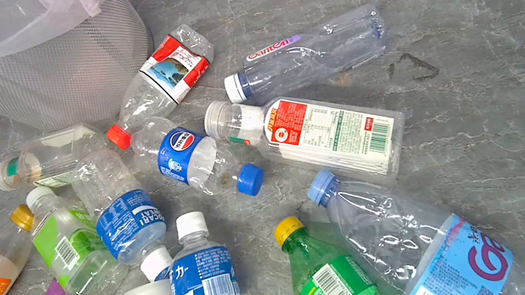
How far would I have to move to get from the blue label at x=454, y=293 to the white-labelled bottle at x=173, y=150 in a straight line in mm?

279 mm.

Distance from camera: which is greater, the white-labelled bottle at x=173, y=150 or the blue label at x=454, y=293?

The white-labelled bottle.

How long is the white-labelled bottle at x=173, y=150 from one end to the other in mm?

162 mm.

